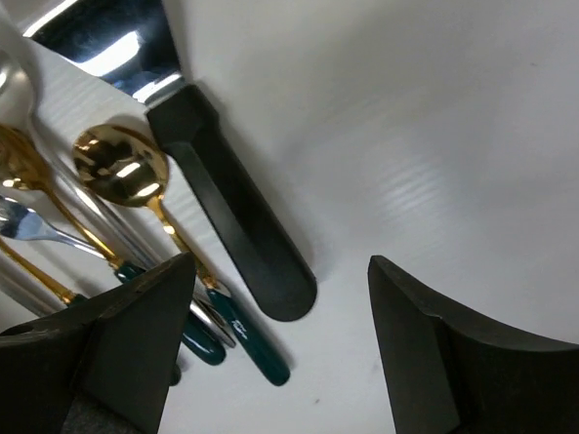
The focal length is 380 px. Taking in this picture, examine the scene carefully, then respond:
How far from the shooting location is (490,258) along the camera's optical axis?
0.725 ft

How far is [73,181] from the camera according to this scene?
197 millimetres

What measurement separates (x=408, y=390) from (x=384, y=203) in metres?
0.123

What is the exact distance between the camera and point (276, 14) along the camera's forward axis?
172 mm

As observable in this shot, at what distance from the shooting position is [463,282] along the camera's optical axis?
0.227m

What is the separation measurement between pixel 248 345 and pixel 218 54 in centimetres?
16.2

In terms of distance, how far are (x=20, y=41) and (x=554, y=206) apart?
283 millimetres

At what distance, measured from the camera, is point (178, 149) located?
7.09 inches

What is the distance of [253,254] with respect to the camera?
19.2cm

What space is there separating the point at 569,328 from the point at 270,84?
0.784ft

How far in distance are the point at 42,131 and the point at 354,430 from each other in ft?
0.890

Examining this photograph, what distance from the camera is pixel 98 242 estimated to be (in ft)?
0.684

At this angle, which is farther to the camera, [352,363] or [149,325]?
[352,363]

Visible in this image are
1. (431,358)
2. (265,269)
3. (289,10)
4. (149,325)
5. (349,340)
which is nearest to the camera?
(431,358)

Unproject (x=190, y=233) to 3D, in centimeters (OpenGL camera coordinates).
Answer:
(-5.4, -0.9, -21.2)

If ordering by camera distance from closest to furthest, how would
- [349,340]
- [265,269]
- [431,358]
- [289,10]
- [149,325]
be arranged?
[431,358] < [149,325] < [289,10] < [265,269] < [349,340]

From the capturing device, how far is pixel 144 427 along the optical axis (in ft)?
0.342

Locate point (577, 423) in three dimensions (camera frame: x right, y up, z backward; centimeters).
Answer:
(3.4, -2.4, -4.4)

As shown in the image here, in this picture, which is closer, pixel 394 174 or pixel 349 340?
pixel 394 174

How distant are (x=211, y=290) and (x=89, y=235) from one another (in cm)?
7.2

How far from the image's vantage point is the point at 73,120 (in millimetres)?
188

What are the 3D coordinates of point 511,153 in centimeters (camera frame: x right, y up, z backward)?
(11.6, 3.3, -19.8)

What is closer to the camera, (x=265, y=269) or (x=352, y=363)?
(x=265, y=269)
